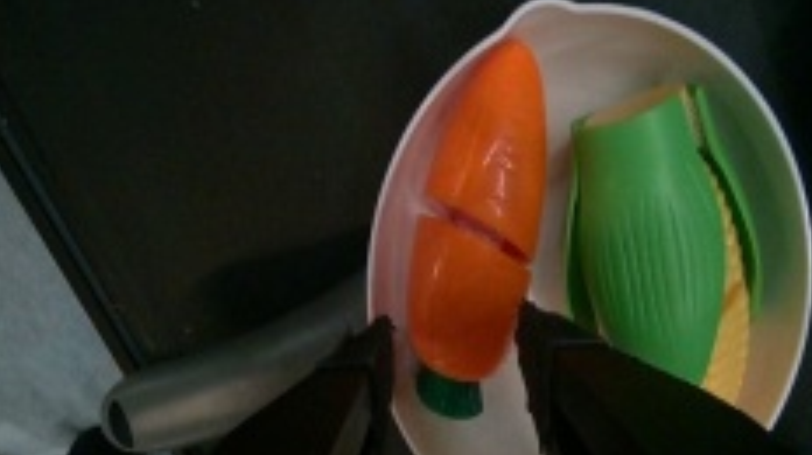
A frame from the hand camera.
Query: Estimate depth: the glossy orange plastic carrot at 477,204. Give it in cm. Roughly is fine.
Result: 15cm
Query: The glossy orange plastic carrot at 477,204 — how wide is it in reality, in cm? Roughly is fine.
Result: 3cm
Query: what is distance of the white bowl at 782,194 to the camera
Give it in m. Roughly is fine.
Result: 0.14m
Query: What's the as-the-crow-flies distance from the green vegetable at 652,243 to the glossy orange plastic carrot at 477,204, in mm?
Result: 46mm
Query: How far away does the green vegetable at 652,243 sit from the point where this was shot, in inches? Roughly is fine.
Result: 5in
